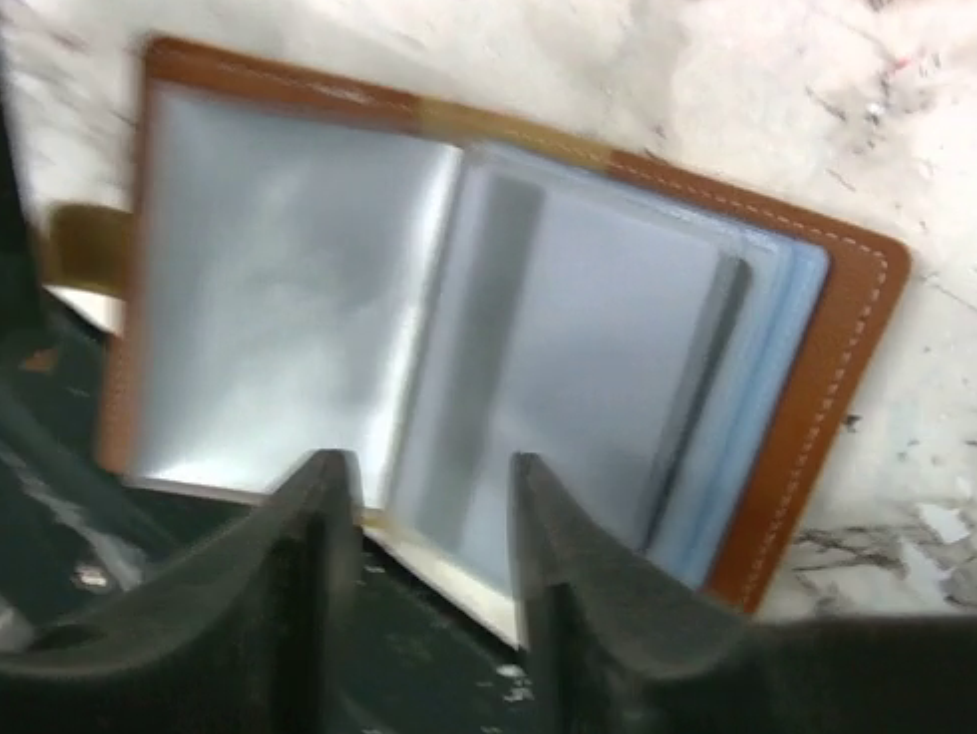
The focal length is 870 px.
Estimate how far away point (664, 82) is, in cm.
16.2
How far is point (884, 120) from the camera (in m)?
0.146
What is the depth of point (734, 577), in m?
0.171
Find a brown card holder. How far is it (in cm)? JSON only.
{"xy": [236, 76], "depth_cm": 16.5}
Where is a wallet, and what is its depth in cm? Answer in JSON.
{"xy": [435, 288], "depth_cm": 18.5}
